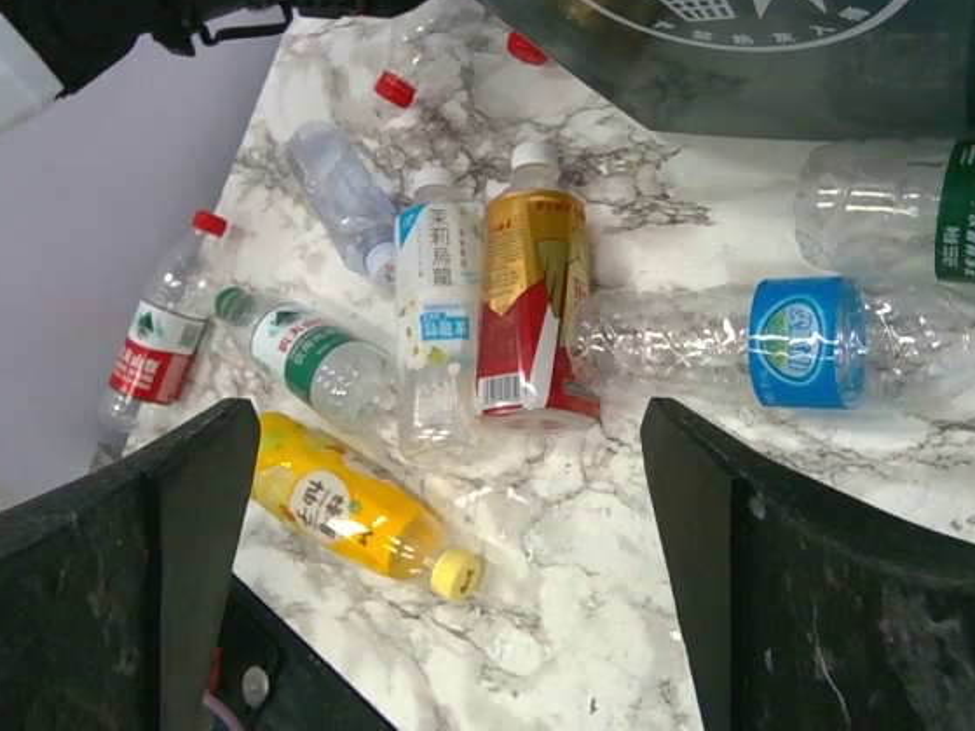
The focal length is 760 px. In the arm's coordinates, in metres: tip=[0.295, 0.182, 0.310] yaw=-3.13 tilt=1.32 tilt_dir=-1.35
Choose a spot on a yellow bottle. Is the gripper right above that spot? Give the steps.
Yellow bottle: pixel (318, 485)
Where the gripper would land: (836, 524)
Gap right in the image ≈ -0.312 m
Gap up in the image ≈ 0.043 m
Image right, in the arm's axes = (cos(yaw), sin(yaw)) = (cos(-3.13), sin(-3.13)) = (-1.000, -0.012)
Image up, in the arm's axes = (-sin(yaw), cos(yaw)) = (0.012, -1.000)
Move = gap right × image right + gap up × image up = -0.312 × (-1.000, -0.012) + 0.043 × (0.012, -1.000) = (0.313, -0.039) m
Target = tip + move = (0.295, 0.182) + (0.313, -0.039) = (0.608, 0.143) m
Distance to move = √(0.313² + (-0.039)²) = 0.315 m
Lined up (within 0.02 m)? 0.315 ≥ 0.02, so no
